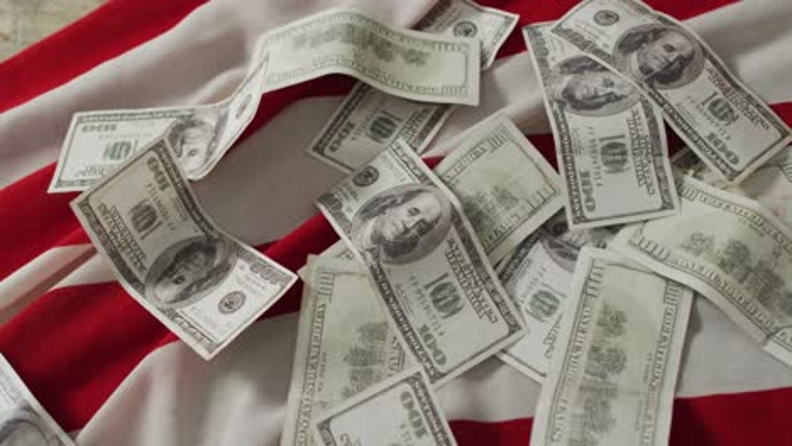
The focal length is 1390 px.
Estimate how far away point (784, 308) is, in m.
0.870
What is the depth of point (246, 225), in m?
0.918
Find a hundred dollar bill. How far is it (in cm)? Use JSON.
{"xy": [423, 262], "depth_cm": 88.8}
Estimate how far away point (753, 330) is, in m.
0.860
